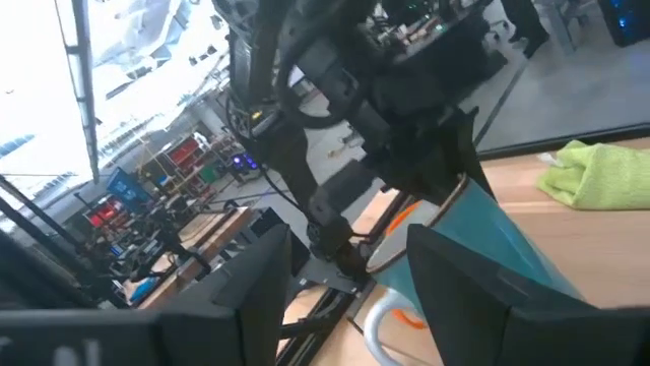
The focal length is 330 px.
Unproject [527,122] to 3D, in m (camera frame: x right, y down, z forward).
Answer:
(1.481, -0.438, 2.419)

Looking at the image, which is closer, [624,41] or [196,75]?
[624,41]

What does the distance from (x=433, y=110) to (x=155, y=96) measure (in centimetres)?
519.7

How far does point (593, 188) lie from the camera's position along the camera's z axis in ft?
1.591

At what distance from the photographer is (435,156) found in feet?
0.719

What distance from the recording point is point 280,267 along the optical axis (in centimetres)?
8.5

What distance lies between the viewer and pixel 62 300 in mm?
401

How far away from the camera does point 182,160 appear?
4882mm

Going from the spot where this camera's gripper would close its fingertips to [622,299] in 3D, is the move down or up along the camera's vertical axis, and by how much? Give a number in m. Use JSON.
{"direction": "down", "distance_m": 0.116}

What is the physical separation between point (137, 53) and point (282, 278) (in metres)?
5.272

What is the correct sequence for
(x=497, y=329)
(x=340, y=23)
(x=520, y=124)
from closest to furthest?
(x=497, y=329)
(x=340, y=23)
(x=520, y=124)

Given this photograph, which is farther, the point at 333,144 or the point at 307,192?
the point at 333,144

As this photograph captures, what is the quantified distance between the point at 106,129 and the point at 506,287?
5206 millimetres

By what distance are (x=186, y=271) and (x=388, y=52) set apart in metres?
1.637

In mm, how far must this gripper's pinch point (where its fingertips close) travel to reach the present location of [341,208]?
91

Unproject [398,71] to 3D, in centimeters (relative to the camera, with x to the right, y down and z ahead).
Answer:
(4.4, -6.7, 20.2)

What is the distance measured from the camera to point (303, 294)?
804mm

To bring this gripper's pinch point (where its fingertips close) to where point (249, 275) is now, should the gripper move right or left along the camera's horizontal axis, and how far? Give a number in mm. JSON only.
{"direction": "left", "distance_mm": 26}

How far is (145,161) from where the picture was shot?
15.052 feet

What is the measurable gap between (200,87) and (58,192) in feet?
7.495

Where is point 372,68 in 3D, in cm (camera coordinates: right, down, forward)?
(3.0, -7.3, 21.4)

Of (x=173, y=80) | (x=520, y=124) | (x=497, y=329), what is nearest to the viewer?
(x=497, y=329)

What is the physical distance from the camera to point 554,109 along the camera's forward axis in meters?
2.382

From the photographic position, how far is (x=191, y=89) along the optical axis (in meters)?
4.882

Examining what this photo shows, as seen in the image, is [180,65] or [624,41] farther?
[180,65]

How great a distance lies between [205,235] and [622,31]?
3423mm

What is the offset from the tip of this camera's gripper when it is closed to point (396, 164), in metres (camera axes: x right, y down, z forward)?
(0.036, -0.030, 0.109)
